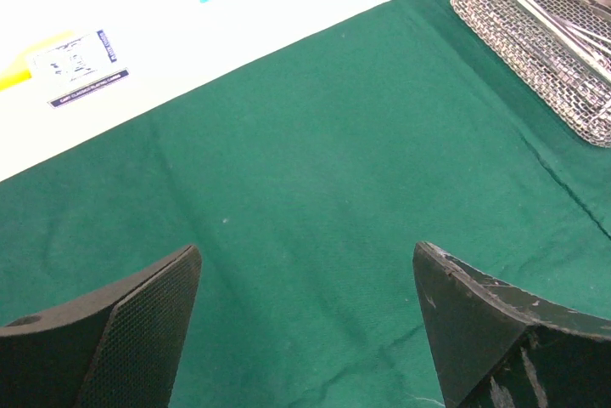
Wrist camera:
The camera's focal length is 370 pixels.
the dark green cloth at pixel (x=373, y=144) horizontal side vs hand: right
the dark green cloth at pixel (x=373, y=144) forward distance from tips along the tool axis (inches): 7.4
